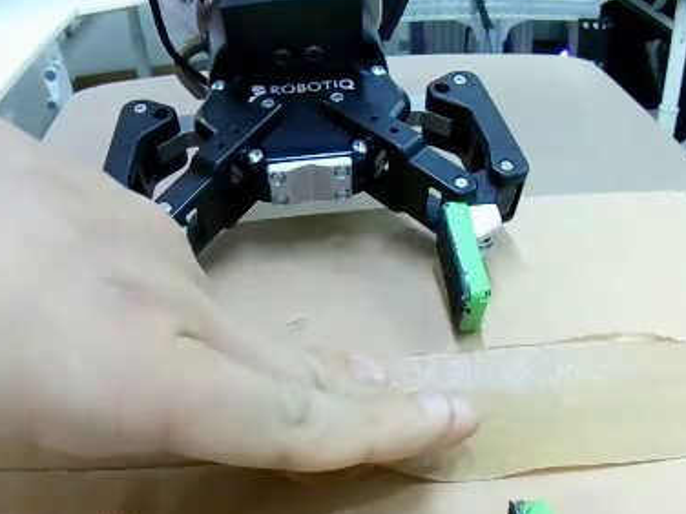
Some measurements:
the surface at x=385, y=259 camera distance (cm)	23.9
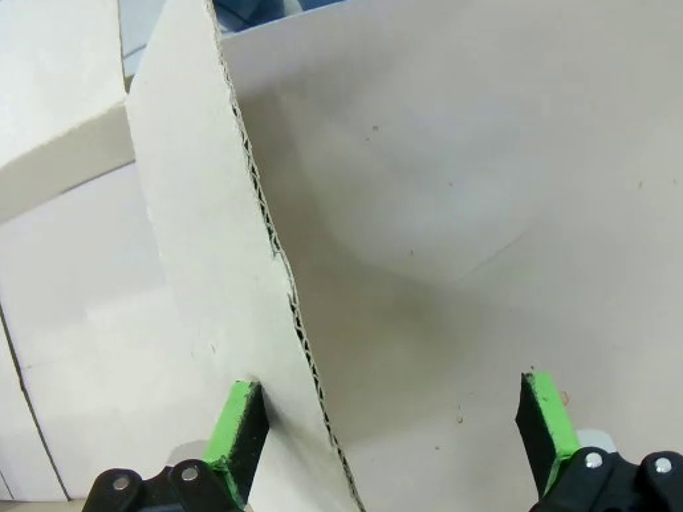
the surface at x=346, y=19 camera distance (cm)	30.6
